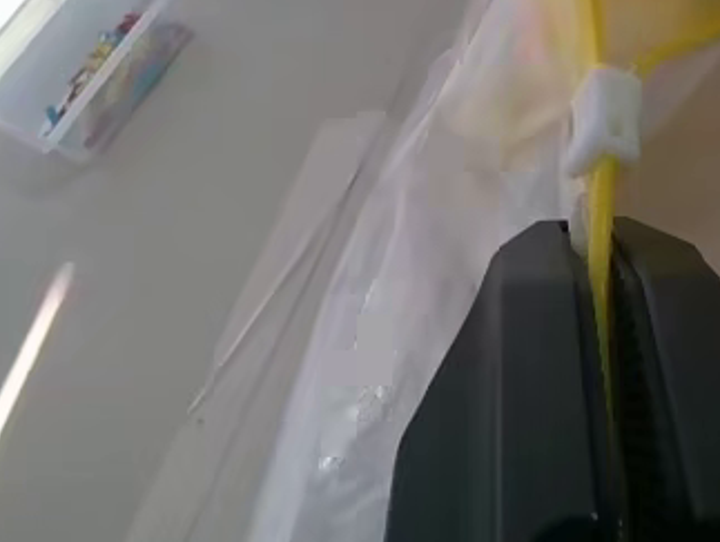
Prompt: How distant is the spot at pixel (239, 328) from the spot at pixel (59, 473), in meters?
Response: 0.080 m

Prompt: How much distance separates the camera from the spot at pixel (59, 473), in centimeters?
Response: 31.2 cm

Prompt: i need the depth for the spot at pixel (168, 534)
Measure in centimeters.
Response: 26.0 cm

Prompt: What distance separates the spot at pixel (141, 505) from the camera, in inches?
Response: 10.8 in

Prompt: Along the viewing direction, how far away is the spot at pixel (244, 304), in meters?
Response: 0.292 m

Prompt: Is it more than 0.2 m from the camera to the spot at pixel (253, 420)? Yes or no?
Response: Yes

